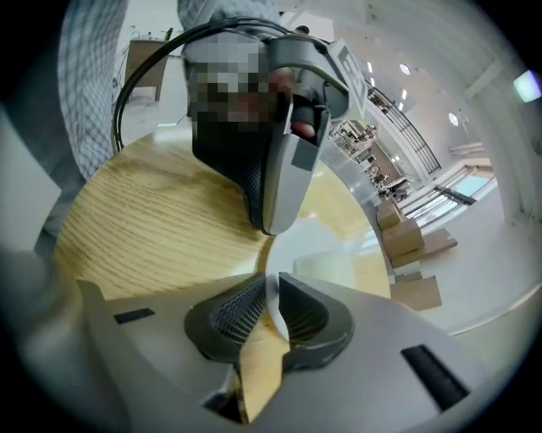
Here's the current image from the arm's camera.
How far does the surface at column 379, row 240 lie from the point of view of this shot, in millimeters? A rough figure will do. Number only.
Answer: 1799
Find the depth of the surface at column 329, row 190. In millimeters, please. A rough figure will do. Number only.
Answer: 281
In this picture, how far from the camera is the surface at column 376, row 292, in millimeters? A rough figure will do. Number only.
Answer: 215
